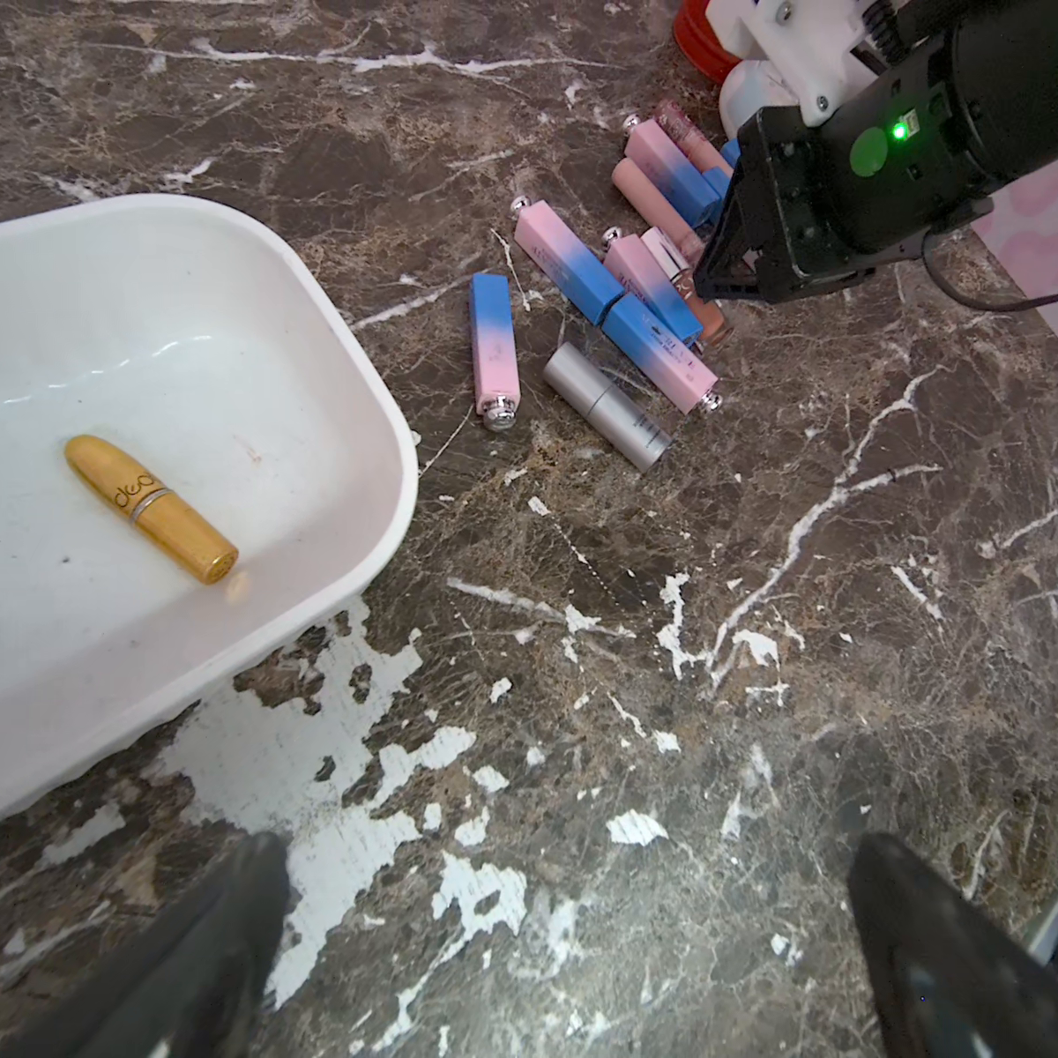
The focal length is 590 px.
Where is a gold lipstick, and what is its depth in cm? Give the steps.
Location: (134, 494)
Endpoints: (70, 441), (229, 570)
Apparent size = sqrt((229 - 70)^2 + (570 - 441)^2) = 205 px
Actual size: about 7.7 cm
Depth = focal length * actual size / apparent size = 590 * 7.7 / 205 = 22.2 cm
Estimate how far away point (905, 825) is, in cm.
29.6
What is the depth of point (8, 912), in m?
0.19
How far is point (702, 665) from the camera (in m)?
0.29
